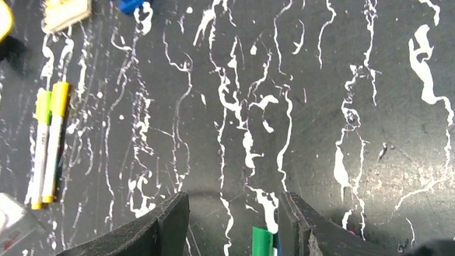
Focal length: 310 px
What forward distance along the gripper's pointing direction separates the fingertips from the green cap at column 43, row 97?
Approximately 21.7 cm.
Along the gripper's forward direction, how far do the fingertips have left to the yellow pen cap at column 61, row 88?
Approximately 21.6 cm.
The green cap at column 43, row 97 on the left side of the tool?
Yes.
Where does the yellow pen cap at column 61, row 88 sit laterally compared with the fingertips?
Left 20.9 cm.
